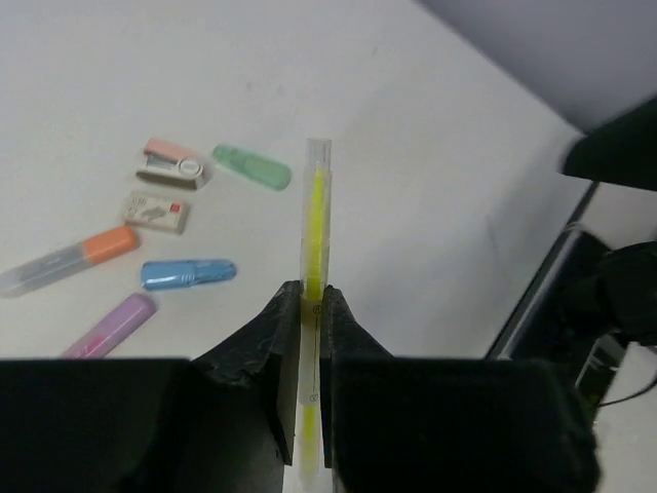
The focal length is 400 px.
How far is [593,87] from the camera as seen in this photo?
0.542 meters

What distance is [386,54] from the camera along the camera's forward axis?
0.533 metres

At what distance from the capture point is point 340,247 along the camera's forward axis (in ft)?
1.420

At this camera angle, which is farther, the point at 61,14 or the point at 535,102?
the point at 535,102

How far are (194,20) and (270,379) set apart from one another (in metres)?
0.547

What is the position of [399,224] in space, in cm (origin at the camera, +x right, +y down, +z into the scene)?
(8.0, -2.9, 45.6)

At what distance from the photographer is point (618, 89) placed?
52.5 cm

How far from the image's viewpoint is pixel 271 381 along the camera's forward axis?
62 millimetres

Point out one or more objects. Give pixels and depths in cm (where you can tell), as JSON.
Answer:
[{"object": "yellow pen", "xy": [314, 226]}, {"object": "table", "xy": [431, 185], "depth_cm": 48.1}]

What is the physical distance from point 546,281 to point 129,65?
0.538m

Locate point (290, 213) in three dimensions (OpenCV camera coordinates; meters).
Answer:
(-0.041, -0.040, 0.434)

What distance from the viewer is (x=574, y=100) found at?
1.868ft

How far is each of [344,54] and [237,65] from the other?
5.45 inches

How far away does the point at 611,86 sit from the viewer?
1.730 ft

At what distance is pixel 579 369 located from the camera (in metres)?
0.440

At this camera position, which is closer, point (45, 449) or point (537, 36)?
point (45, 449)

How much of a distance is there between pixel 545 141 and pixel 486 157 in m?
0.102
